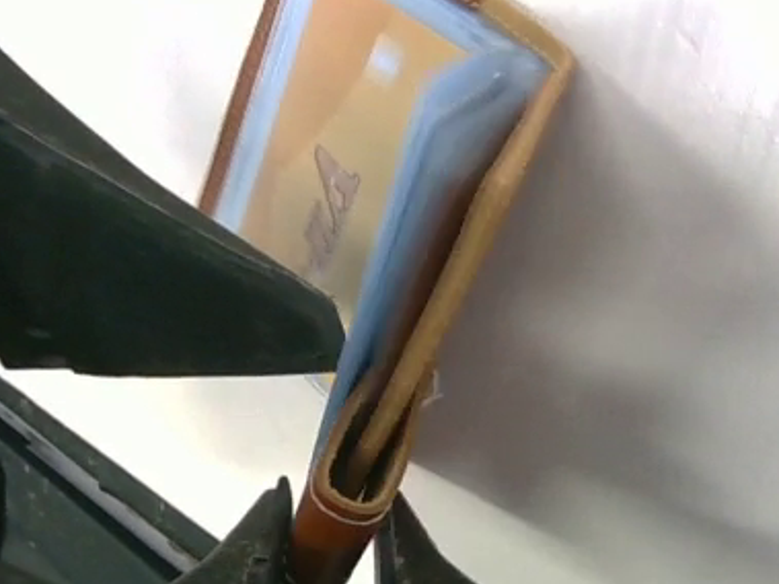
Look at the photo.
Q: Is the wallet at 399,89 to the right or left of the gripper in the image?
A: Right.
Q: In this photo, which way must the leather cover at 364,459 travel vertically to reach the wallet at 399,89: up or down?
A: Up.
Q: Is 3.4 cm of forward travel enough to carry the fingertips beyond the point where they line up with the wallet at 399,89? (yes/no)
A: No.
